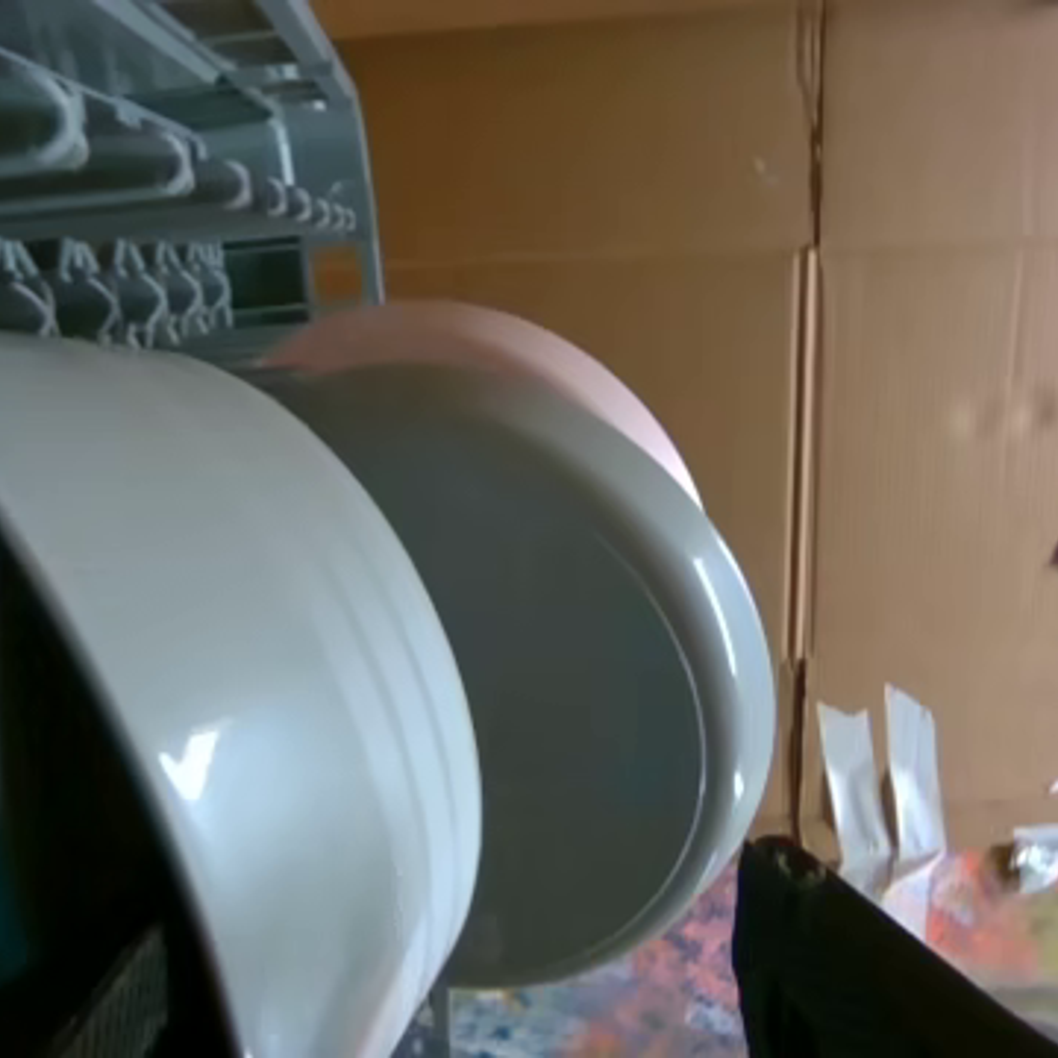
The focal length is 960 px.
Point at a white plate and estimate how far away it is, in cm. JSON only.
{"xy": [577, 571], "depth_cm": 21.7}
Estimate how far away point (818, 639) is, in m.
0.91
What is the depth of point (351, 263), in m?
0.51
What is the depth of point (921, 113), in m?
0.80
